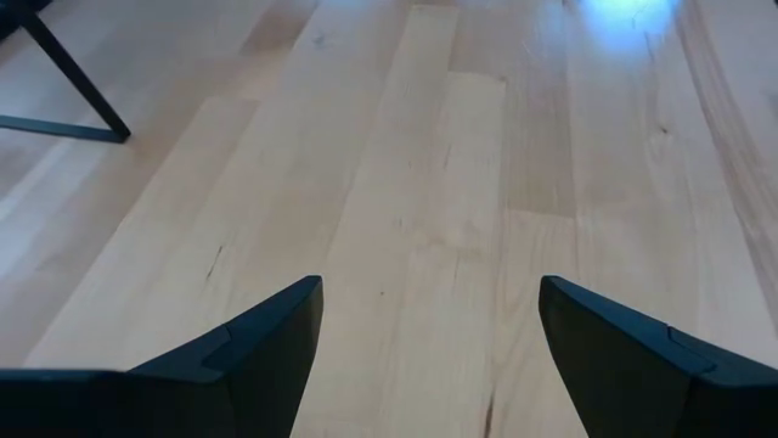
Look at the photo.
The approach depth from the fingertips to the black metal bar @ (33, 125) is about 21.2 cm.
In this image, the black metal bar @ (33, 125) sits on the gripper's left.
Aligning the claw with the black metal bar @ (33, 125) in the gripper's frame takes 28.9 cm to the left and 2.3 cm up.
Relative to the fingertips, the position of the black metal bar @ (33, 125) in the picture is higher.
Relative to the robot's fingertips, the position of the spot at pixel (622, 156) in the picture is higher.
